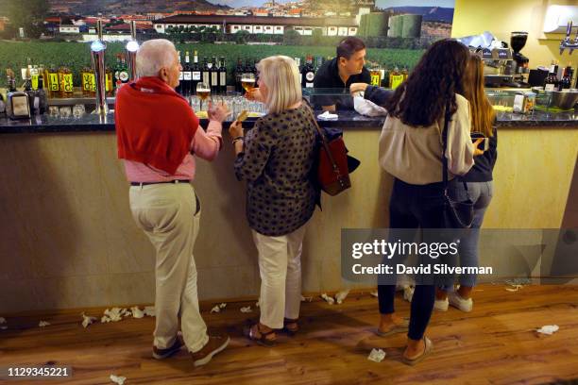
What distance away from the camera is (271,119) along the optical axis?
2389mm

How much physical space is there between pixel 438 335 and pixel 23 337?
2.32m

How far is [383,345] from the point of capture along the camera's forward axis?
2902mm

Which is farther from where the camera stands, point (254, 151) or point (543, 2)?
point (543, 2)

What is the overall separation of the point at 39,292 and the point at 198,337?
1.07m

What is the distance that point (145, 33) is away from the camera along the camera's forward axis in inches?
196

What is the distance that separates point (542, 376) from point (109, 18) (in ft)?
14.8

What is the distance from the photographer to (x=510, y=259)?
12.0 ft

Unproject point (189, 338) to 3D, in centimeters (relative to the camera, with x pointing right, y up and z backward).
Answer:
(-50, -74, -268)

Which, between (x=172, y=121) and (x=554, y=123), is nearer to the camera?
(x=172, y=121)

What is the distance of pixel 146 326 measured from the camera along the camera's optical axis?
3.05 metres

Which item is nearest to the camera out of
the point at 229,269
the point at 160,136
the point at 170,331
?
the point at 160,136

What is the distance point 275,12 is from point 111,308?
129 inches

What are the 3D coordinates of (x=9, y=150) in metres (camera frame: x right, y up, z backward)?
(-1.46, 0.22, -2.77)

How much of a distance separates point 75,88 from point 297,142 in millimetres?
3187

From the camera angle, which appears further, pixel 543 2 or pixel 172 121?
pixel 543 2

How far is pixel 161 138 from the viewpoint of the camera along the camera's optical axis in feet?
7.23

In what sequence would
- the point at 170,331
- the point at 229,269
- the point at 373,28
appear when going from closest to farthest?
the point at 170,331 < the point at 229,269 < the point at 373,28

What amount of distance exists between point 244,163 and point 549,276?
8.13 feet

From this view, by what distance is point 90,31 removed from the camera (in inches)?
192

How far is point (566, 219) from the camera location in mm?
3617

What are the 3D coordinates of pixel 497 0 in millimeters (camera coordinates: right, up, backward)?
(2397, 2212, -6105)

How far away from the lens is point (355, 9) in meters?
5.30
